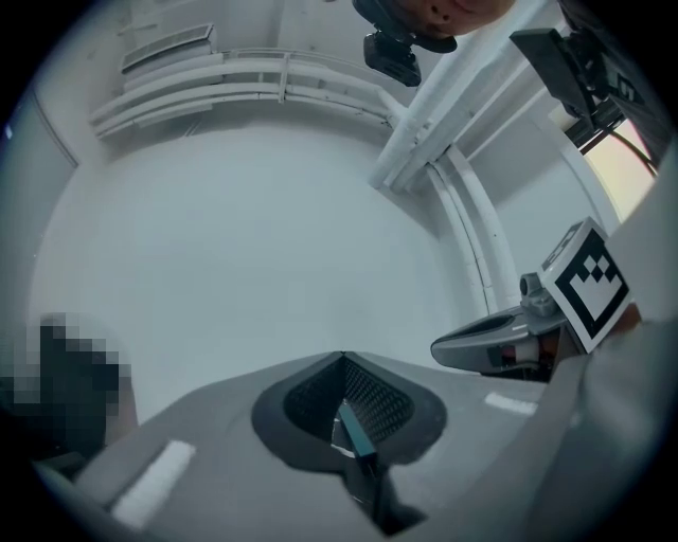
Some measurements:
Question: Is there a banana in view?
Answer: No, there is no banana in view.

Question: In this image, is the spot at pixel column 457, row 213 over 57 centimetres away from the camera?
Answer: Yes.

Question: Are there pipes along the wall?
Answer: Yes, pale pipes run along the wall.

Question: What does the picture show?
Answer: A fisheye view shows a grey gripper in a pale room with pipes, a black-and-white marker on a second device, and part of a person's face at the top.

Question: How do the white wall near column 265, row 234 and the spot at pixel column 262, row 351 compare, which is closer to the camera?
Answer: The spot at pixel column 262, row 351.

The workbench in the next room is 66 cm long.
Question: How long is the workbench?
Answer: The workbench is 66 cm long.

Question: depth of the spot at pixel column 373, row 282
(Unit: centimeters) Roughly is fine.
Answer: 86 centimetres.

